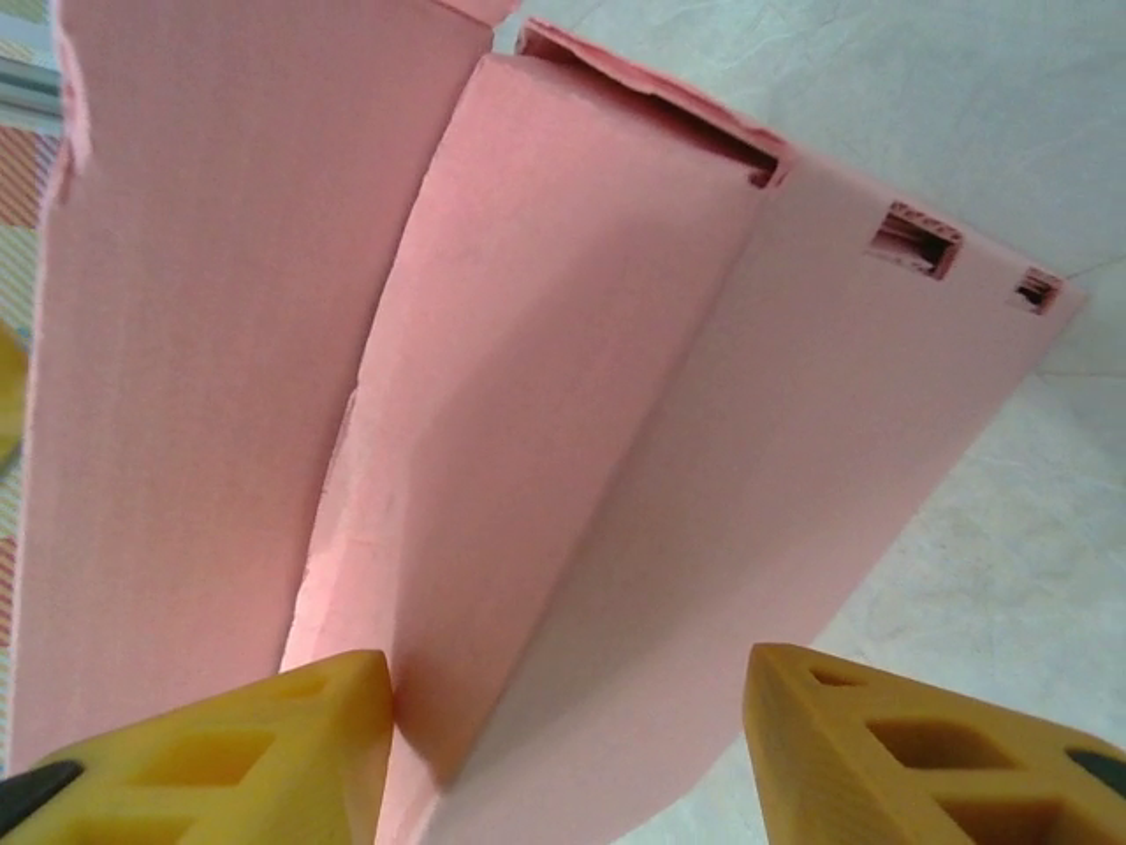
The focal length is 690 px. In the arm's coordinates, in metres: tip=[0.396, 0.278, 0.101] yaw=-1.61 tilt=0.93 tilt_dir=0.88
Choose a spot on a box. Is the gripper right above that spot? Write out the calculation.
Box: pixel (583, 440)
Where the gripper would land: (565, 685)
Offset right in the image ≈ 0.021 m
Offset up in the image ≈ 0.033 m
Image right, in the arm's axes = (cos(yaw), sin(yaw)) = (cos(-1.61), sin(-1.61)) = (-0.039, -0.999)
Image up, in the arm's axes = (-sin(yaw), cos(yaw)) = (0.999, -0.039)
Move = offset right × image right + offset up × image up = 0.021 × (-0.039, -0.999) + 0.033 × (0.999, -0.039) = (0.032, -0.022) m
Target = tip + move = (0.396, 0.278) + (0.032, -0.022) = (0.428, 0.256) m
Distance to move = √(0.032² + (-0.022)²) = 0.039 m
Lined up (within 0.02 m)? 0.039 ≥ 0.02, so no
